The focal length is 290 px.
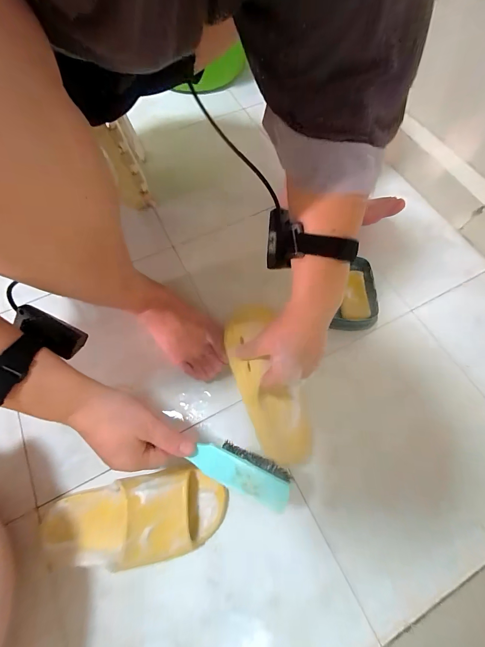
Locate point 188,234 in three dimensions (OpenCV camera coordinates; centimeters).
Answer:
(-11.7, -19.5, 62.7)

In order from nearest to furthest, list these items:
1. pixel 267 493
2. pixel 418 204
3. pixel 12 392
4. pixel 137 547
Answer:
pixel 12 392, pixel 267 493, pixel 137 547, pixel 418 204

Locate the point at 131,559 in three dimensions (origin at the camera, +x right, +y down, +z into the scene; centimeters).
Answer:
(-12.0, 25.6, 31.1)

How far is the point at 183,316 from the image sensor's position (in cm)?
43.9

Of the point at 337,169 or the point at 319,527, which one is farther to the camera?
the point at 319,527

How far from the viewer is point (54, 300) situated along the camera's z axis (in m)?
0.517

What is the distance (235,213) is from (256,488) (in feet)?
1.732

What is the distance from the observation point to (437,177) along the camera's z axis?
640 millimetres

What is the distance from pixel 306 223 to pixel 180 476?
0.337m

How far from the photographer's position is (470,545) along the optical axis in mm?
374

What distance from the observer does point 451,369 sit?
0.499 meters

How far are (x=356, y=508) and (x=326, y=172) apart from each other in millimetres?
427

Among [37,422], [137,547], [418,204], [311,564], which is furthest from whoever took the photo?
[418,204]

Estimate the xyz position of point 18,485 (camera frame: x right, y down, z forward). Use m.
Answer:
(-0.312, 0.225, 0.399)

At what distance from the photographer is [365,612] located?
34.5 centimetres

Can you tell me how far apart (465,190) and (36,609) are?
98.8cm

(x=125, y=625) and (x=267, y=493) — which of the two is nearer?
(x=267, y=493)

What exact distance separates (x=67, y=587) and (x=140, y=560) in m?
0.149

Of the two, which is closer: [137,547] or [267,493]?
[267,493]

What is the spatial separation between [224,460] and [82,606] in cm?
29.5

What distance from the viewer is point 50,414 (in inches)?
10.70

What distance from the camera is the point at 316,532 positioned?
38.0 cm

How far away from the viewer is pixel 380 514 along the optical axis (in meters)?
0.400
